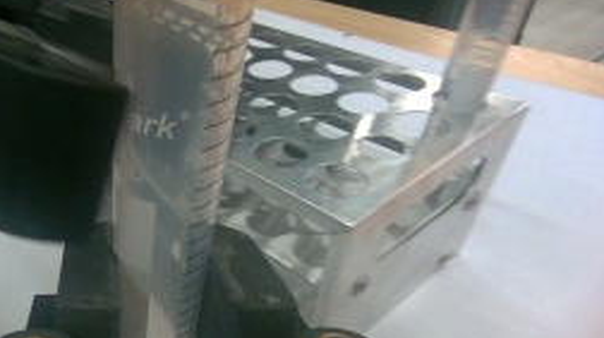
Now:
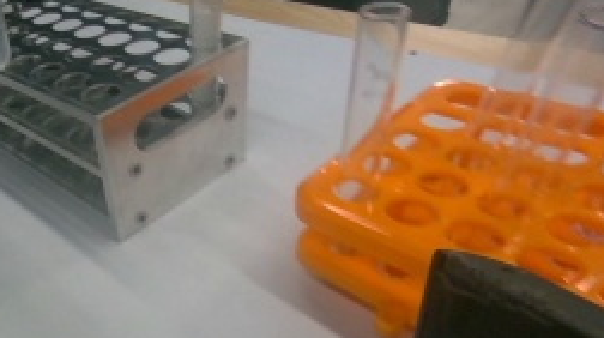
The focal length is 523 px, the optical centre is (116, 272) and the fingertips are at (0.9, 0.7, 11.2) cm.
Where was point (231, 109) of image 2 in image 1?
[474, 195]
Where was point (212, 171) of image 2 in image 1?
[423, 273]
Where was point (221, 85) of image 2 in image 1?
[476, 167]
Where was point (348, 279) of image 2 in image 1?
out of view
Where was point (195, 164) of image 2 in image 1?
[414, 268]
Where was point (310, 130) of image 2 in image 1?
[538, 216]
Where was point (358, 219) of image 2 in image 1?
out of view
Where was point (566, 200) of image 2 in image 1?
out of view
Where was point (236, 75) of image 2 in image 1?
[496, 153]
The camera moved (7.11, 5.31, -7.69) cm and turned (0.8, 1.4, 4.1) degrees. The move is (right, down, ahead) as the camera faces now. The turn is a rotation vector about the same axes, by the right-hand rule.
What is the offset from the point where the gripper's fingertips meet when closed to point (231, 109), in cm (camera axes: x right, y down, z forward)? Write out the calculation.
Match in image 1: (474, 195)
Lens distortion: small
Corrected for the turn = (474, 195) rotated by (-0.8, -1.4, -4.1) degrees = (449, 179)
Disparity in x = 449 - 231 = 218 px
Pixels from centre = 449 - 116 = 333 px
Depth = (focal length × move right - pixels from centre × move ahead) / disparity = (523 × 7.11 - 333 × (-7.69)) / 218 = (3718.53 - (-2560.77)) / 218 = 6279.3 / 218 = 28.8 cm
Right of the camera = (x - centre x) × depth / focal length = (231 - 116) × 28.8 / 523 = 6.3 cm
Down from the camera = (y - centre y) × depth / focal length = (109 - 272) × 28.8 / 523 = -9.0 cm
Offset = (right, down, depth) - fingertips = (6.3, -9.0, 28.8) - (0.9, 0.7, 11.2) = (5.4, -9.7, 17.6) cm
If I closed now, would that point be between the fingertips? no
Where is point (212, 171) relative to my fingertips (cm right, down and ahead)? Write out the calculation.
Match in image 1: (423, 273)
Lens distortion: small
Corrected for the turn = (423, 273) rotated by (-0.8, -1.4, -4.1) degrees = (406, 259)
Disparity in x = 406 - 212 = 194 px
Pixels from centre = 406 - 116 = 290 px
Depth = (focal length × move right - pixels from centre × move ahead) / disparity = (523 × 7.11 - 290 × (-7.69)) / 194 = (3718.53 - (-2230.1)) / 194 = 5948.63 / 194 = 30.7 cm
Right of the camera = (x - centre x) × depth / focal length = (212 - 116) × 30.7 / 523 = 5.6 cm
Down from the camera = (y - centre y) × depth / focal length = (171 - 272) × 30.7 / 523 = -5.9 cm
Offset = (right, down, depth) - fingertips = (5.6, -5.9, 30.7) - (0.9, 0.7, 11.2) = (4.7, -6.6, 19.5) cm
If I closed now, would that point be between the fingertips? no
